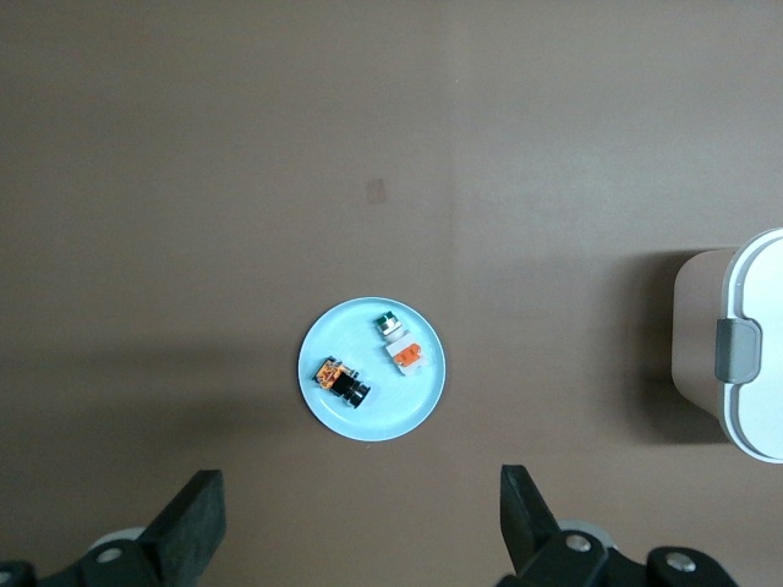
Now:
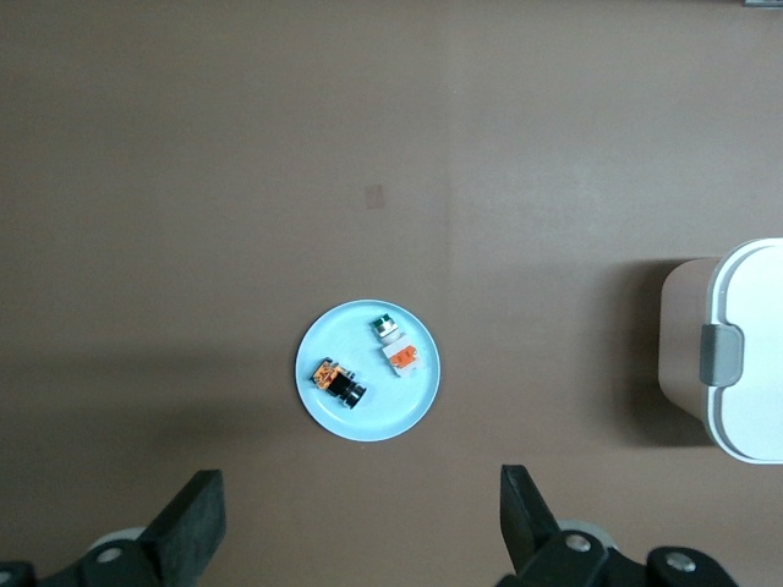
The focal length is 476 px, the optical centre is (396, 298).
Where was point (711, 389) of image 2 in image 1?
[727, 386]
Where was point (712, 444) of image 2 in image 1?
[729, 442]
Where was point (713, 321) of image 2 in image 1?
[729, 314]
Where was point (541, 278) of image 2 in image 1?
[548, 272]
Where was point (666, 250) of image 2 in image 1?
[679, 241]
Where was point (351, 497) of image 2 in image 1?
[357, 497]
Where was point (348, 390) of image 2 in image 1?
[351, 390]
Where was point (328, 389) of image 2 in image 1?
[331, 388]
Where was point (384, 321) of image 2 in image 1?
[388, 318]
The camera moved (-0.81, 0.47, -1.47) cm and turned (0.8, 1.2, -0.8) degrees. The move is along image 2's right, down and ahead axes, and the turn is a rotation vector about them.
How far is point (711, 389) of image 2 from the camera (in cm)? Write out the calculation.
Same point in image 1: (727, 386)
Lens distortion: small
Corrected for the turn = (727, 386) rotated by (-0.8, -1.2, 0.8) degrees = (712, 396)
Disparity in y = 396 - 389 = 7 px, too small to triangulate
Depth by eye ≈ 48.4 cm
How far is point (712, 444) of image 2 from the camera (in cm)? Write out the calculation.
Same point in image 1: (729, 442)
Lens distortion: small
Corrected for the turn = (729, 442) rotated by (-0.8, -1.2, 0.8) degrees = (714, 452)
Disparity in y = 452 - 444 = 8 px, too small to triangulate
Depth by eye ≈ 64.7 cm
